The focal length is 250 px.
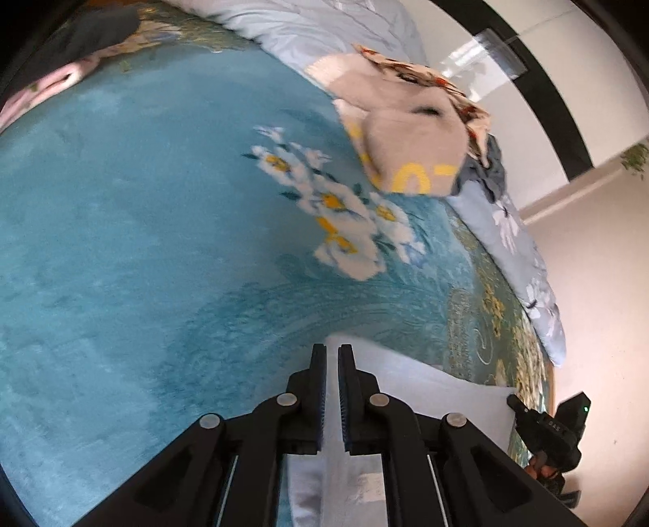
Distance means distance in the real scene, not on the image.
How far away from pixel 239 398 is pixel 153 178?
159 millimetres

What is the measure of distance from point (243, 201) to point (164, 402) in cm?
14.7

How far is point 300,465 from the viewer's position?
0.396 feet

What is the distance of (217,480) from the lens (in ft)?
0.15

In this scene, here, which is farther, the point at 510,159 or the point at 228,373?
the point at 510,159

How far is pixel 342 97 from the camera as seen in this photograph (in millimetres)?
318

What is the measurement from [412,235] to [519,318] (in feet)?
1.56

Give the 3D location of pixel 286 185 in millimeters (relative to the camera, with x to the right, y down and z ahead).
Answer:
(-37, -88, 206)

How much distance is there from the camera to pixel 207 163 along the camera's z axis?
0.17 metres

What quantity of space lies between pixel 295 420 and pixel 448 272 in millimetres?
311

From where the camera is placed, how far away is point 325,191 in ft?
0.76

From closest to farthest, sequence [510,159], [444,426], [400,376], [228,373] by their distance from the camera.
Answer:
[444,426]
[228,373]
[400,376]
[510,159]

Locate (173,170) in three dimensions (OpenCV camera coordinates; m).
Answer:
(-0.115, -0.086, 0.145)

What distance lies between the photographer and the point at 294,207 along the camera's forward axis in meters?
0.20

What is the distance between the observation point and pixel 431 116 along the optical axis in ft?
0.88

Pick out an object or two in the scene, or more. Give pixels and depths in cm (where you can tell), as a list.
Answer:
- dark garment (81, 32)
- pale blue-white garment (426, 389): 20.5 cm
- plush blue-green floral blanket (142, 226): 12.1 cm
- pale blue daisy-print quilt (523, 259): 53.7 cm

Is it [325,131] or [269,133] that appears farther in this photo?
[325,131]

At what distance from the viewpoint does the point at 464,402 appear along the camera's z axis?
0.23m
